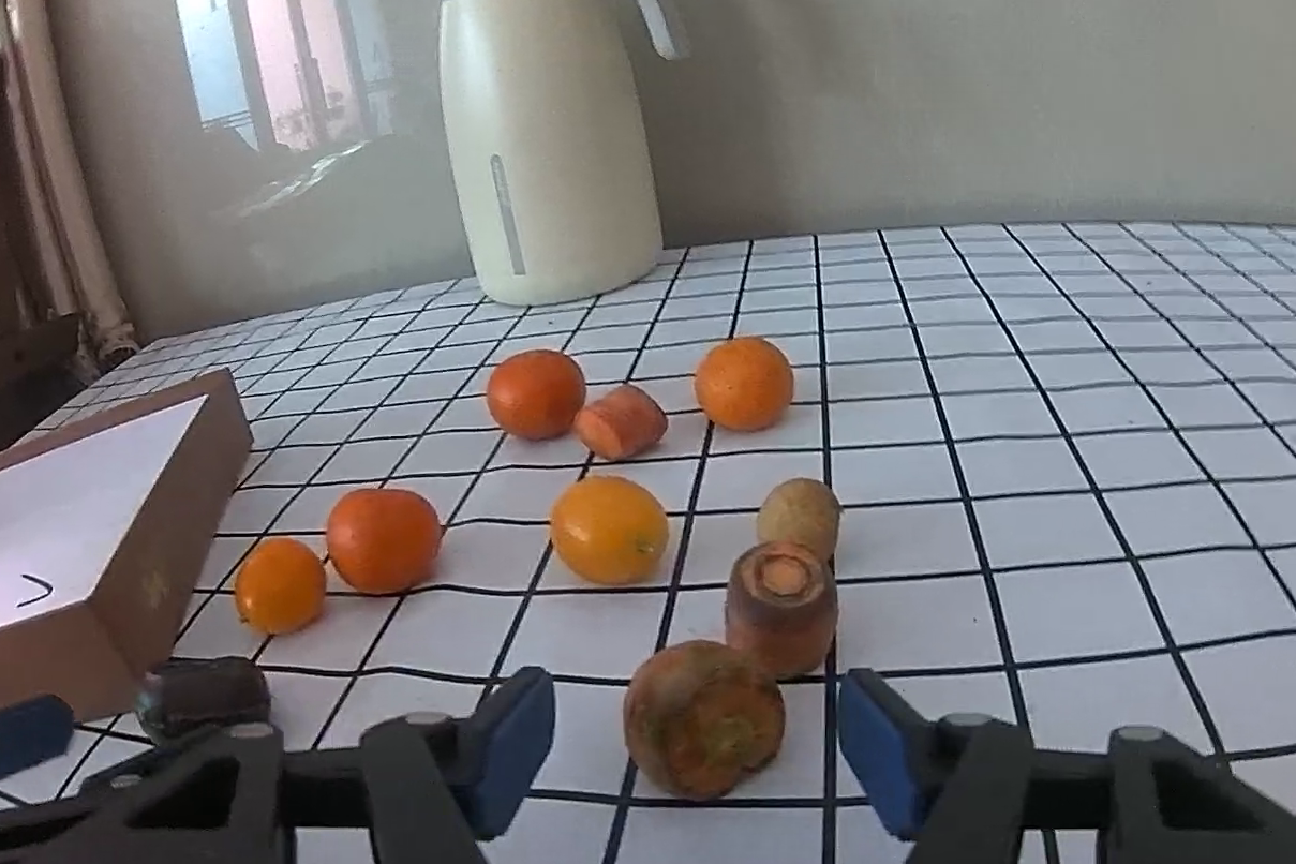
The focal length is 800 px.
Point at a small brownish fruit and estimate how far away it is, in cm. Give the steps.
Pixel: (702, 714)
Opposite edges: (637, 763), (762, 670)
Size in the image = √((762 − 637)² + (763 − 670)²) = 156 px
Actual size ≈ 3.4 cm
Distance = focal length × actual size ÷ size in the image = 800 × 3.4 ÷ 156 = 17.4 cm
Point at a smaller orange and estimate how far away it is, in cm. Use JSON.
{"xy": [279, 583], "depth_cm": 23.7}
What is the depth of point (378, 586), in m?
0.251
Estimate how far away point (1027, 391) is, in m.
0.316
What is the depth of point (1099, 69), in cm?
48.8
